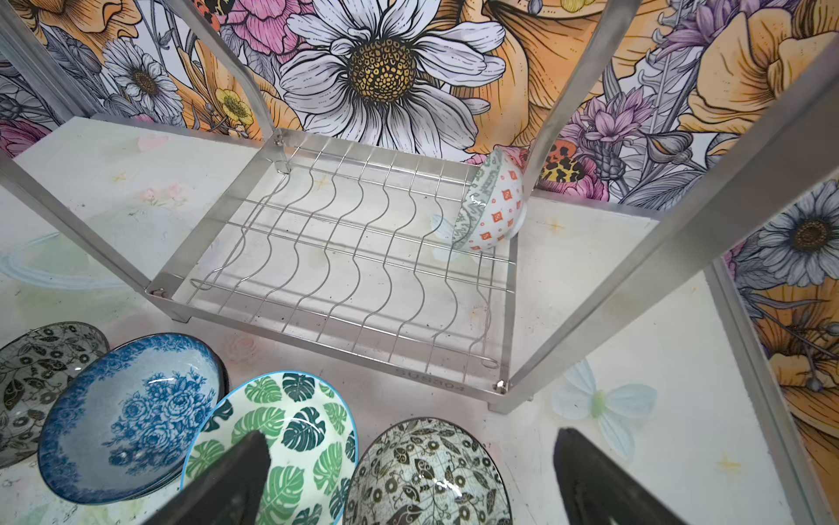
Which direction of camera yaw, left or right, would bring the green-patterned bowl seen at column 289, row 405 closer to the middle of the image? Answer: left
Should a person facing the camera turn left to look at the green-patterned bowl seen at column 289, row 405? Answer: no
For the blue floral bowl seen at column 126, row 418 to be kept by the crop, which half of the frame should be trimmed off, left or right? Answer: right
